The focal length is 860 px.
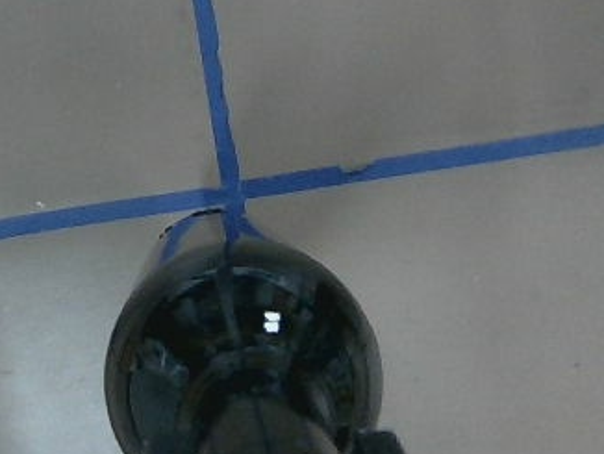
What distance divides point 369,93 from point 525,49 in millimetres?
77

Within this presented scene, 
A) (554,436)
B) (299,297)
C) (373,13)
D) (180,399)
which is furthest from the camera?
(554,436)

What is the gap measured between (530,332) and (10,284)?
0.853 feet

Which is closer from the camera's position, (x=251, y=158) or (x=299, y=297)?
(x=299, y=297)

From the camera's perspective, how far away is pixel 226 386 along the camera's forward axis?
0.18m

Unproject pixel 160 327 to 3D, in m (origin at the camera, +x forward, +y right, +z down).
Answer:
(0.214, -0.035, 0.025)

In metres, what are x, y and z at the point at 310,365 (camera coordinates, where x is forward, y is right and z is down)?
(0.206, 0.002, 0.033)

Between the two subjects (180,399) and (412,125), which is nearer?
(180,399)

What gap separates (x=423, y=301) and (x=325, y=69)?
0.12 m

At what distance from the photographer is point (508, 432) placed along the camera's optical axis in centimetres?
44.1

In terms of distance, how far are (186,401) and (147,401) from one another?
21mm

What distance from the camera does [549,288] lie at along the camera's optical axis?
43.3cm

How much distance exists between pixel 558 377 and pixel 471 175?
10.7 cm

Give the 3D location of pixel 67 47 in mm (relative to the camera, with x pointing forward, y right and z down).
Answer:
(414, -117, -90)

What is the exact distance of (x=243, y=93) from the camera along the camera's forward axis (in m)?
0.42

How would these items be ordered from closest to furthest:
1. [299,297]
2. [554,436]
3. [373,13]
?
[299,297], [373,13], [554,436]

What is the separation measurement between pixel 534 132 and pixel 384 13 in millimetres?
92

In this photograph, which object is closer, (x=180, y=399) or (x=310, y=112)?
(x=180, y=399)

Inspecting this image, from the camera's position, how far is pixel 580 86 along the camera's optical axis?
0.42m

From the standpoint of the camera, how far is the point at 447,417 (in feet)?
1.44

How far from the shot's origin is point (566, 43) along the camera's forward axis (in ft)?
1.37

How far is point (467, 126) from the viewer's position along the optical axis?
423 mm

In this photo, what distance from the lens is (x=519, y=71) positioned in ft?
1.38
